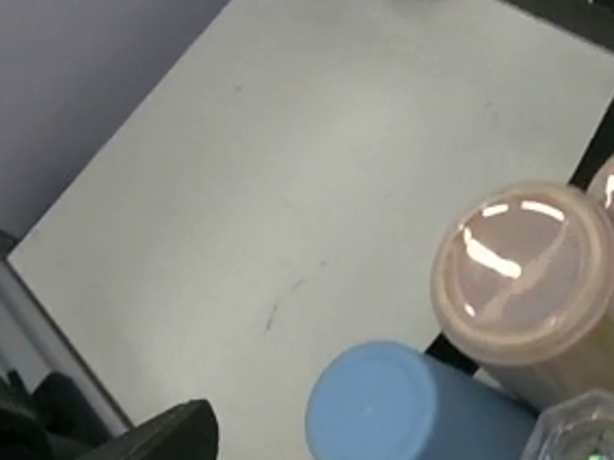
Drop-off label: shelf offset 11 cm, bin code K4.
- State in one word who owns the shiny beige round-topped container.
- Unknown
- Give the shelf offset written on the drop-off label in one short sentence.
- The shelf offset is 11 cm.
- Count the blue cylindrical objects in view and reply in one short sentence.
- There is one blue cylindrical object.
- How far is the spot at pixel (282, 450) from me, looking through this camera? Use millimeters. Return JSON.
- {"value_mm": 539}
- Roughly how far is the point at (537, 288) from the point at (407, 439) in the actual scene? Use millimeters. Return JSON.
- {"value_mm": 80}
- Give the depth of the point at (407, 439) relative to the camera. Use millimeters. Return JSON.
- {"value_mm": 322}
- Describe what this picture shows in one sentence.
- A pale, lightly marked surface is seen at an angle, with a blue cylindrical object, a shiny beige round-topped container and part of a clear object at the lower right, and dark gripper parts at the lower left.
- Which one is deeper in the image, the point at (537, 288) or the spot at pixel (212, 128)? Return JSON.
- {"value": "spot at pixel (212, 128)"}
